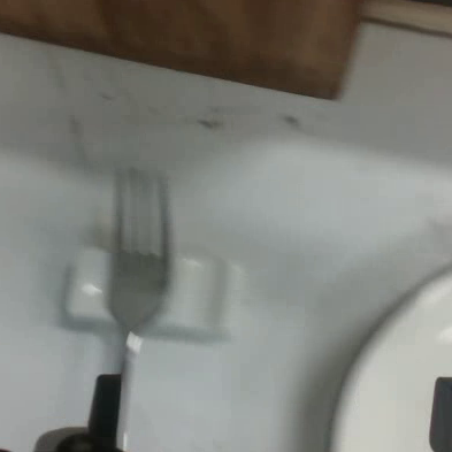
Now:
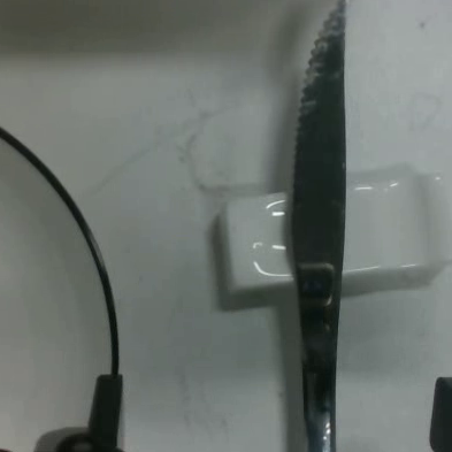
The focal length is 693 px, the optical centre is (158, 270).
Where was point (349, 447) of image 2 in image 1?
out of view
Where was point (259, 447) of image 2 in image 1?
out of view
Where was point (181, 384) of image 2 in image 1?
out of view
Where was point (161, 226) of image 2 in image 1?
out of view
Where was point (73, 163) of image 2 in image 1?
out of view
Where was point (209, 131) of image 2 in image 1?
out of view
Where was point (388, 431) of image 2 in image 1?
out of view
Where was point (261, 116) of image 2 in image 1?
out of view
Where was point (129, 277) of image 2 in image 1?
out of view
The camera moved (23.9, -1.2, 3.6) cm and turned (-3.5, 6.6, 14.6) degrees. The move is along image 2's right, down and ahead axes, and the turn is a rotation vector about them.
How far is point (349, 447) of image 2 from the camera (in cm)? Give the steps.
Same point in image 1: out of view, so can't triangulate
Depth by eye ≈ 23.2 cm
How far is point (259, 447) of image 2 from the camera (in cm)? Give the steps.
Same point in image 1: out of view, so can't triangulate
Depth by eye ≈ 23.3 cm
